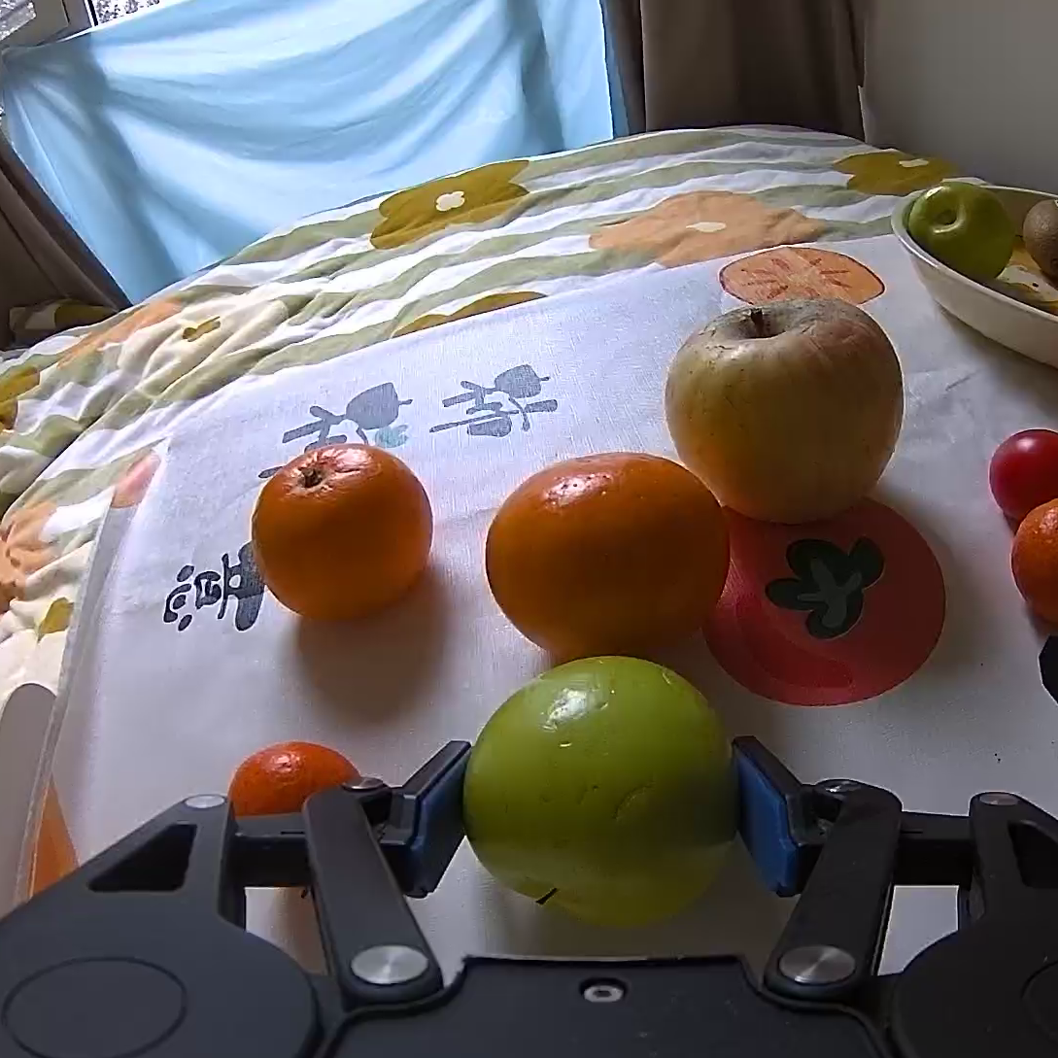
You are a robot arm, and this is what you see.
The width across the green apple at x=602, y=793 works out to 5 centimeters.
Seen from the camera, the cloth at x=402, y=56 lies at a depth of 116 centimeters.
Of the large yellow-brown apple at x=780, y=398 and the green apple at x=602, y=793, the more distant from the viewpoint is the large yellow-brown apple.
